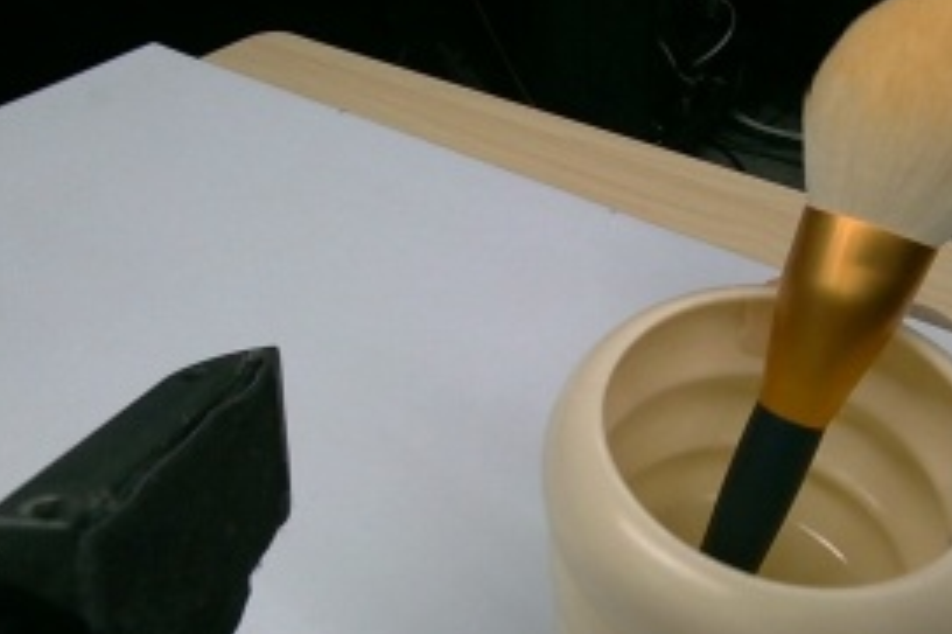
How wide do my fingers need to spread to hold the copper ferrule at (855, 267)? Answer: About 2.3 cm.
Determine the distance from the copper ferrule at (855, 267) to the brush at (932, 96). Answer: That's roughly 3.6 cm.
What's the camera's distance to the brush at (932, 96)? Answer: The camera is 14.6 cm from the brush at (932, 96).
